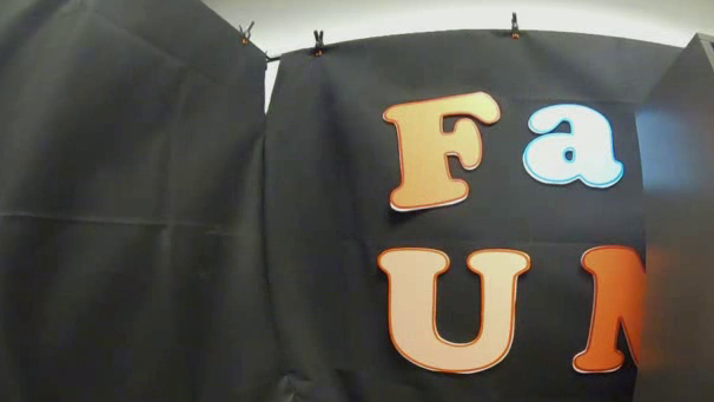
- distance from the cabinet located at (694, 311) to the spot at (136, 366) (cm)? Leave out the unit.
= 85.3
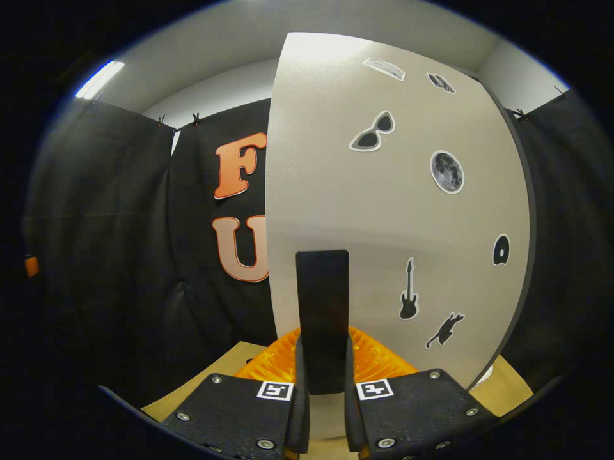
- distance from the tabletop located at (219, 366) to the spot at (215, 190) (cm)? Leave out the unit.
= 88.2
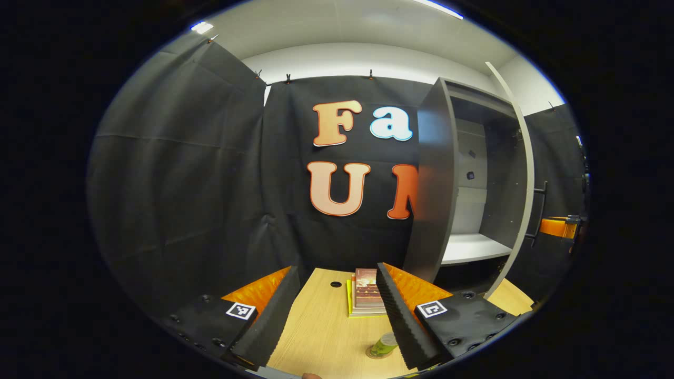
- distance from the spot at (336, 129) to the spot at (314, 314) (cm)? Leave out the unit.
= 102.4
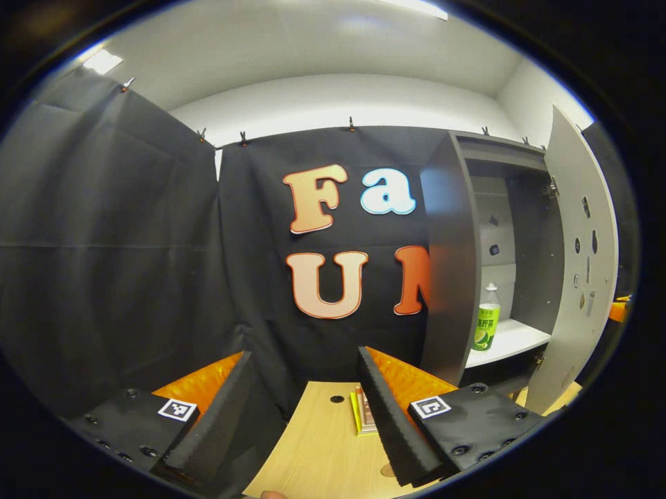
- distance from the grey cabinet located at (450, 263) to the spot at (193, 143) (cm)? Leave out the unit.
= 115.0
